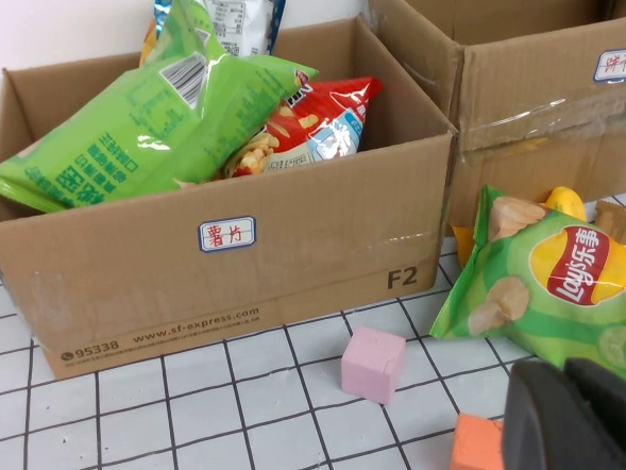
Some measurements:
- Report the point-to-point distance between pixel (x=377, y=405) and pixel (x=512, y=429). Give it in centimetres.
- 35.0 centimetres
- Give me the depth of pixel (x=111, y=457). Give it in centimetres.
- 42.4 centimetres
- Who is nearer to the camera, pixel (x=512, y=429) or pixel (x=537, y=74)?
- Pixel (x=512, y=429)
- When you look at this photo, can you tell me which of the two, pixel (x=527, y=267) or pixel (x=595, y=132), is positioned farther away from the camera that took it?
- Pixel (x=595, y=132)
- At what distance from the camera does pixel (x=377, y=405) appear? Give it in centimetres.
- 44.7 centimetres
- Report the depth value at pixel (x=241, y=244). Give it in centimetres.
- 43.1 centimetres
